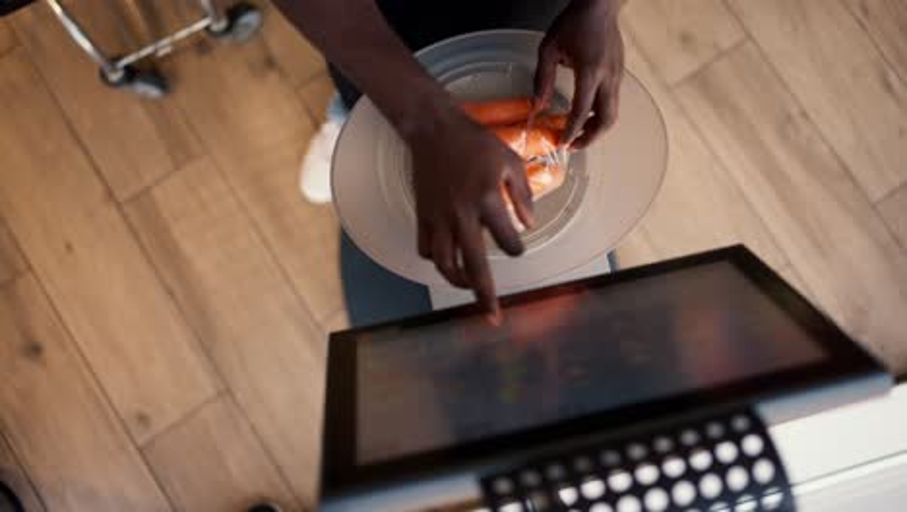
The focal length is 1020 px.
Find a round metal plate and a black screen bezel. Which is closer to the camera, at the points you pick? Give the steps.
Round metal plate: at (561, 214), depth: about 106.6 cm
Black screen bezel: at (586, 425), depth: about 74.6 cm
Comparison: 74.6 < 106.6
Closer to the camera: black screen bezel
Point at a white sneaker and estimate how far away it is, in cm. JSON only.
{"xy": [322, 156], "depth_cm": 168.5}
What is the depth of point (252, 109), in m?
1.74
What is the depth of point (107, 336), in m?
1.69
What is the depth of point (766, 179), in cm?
174.1
